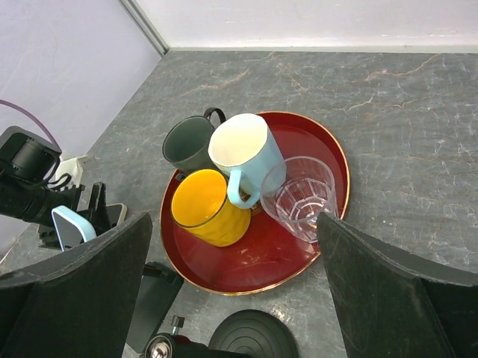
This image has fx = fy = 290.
left or right of the jaws: the phone at pixel column 75, row 230
Left.

